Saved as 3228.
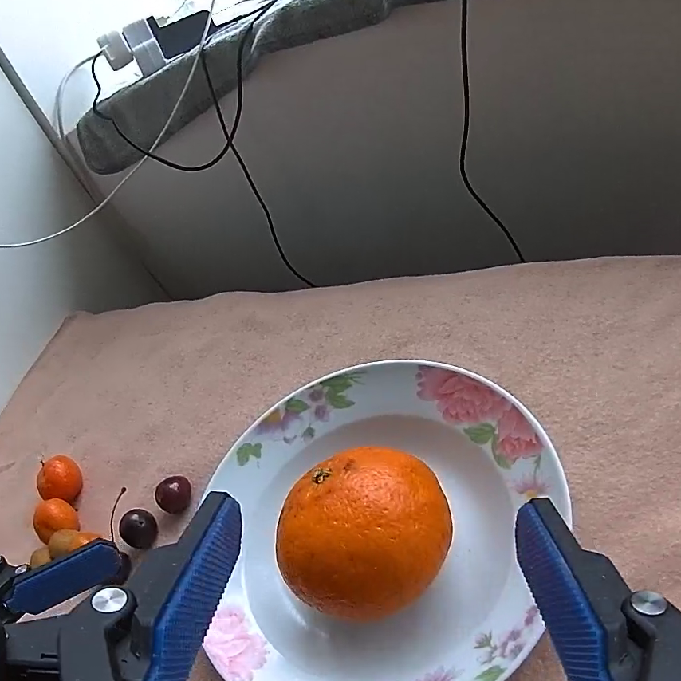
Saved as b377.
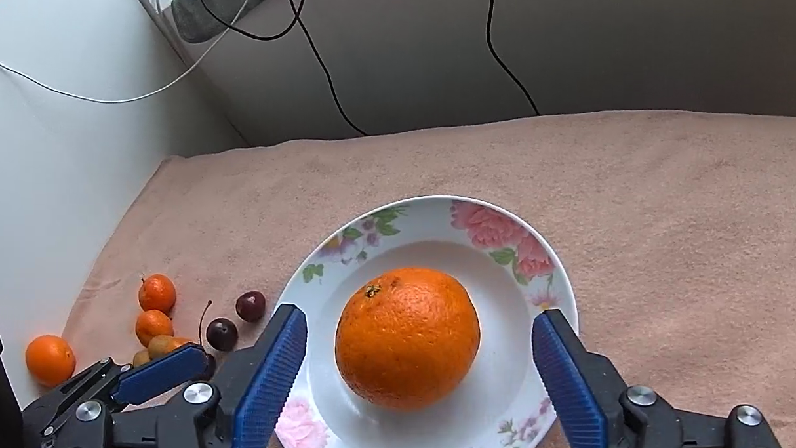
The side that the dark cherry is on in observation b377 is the left.
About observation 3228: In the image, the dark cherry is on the left.
